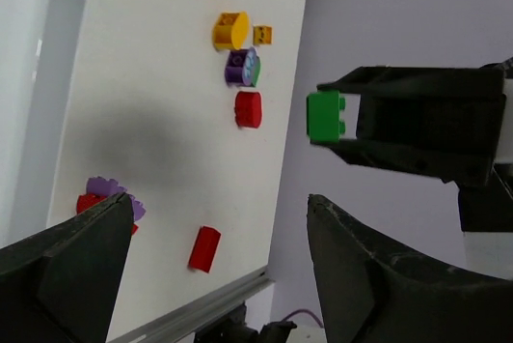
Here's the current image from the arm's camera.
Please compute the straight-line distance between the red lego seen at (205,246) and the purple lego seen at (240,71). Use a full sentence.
The estimated distance from the purple lego seen at (240,71) to the red lego seen at (205,246) is 270mm.
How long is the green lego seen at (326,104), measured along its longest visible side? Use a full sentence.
Along its longest axis, the green lego seen at (326,104) measures 34mm.
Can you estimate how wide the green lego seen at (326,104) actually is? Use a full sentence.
Width-wise, the green lego seen at (326,104) comes in at 21mm.
